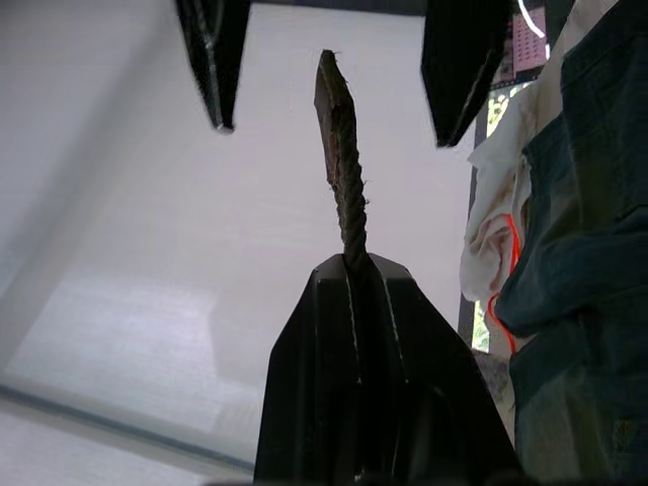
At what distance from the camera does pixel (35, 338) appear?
33.6 in
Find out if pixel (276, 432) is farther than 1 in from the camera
yes
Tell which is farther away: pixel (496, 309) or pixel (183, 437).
pixel (183, 437)
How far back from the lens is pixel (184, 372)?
31.7 in
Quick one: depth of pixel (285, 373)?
2.5 in
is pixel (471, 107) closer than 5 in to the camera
yes
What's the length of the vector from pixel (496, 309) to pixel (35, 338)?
36.1 in
